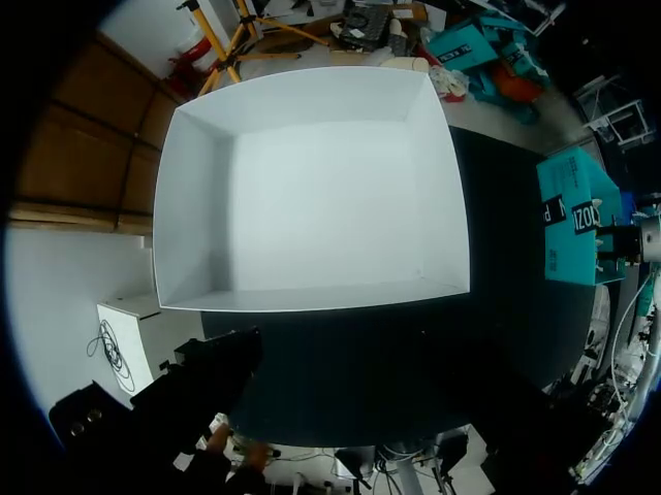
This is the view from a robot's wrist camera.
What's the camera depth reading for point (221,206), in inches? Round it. 14
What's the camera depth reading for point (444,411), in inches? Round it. 14
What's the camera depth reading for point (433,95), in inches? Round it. 8
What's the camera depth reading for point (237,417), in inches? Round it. 14
